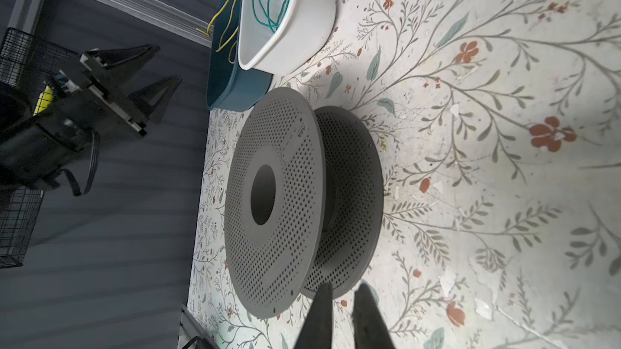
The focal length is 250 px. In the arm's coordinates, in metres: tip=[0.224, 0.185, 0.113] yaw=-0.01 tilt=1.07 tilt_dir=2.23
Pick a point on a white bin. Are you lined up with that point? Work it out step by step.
White bin: at (276, 53)
Where the gripper would land if it went straight down: (461, 271)
Gap right in the image: about -0.169 m
Gap up in the image: about 0.223 m
Image right, in the arm's axes = (cos(yaw), sin(yaw)) = (cos(-0.01), sin(-0.01)) = (1.000, -0.010)
Image up, in the arm's axes = (-sin(yaw), cos(yaw)) = (0.010, 1.000)
Move = gap right * image right + gap up * image up = -0.169 * (1.000, -0.010) + 0.223 * (0.010, 1.000) = (-0.167, 0.225) m
Goal = tip + move = (0.224, 0.185) + (-0.167, 0.225) = (0.057, 0.410) m
Length of the move = sqrt((-0.167)^2 + 0.225^2) = 0.280 m
Lined up (within 0.02 m)? 0.280 >= 0.02, so no
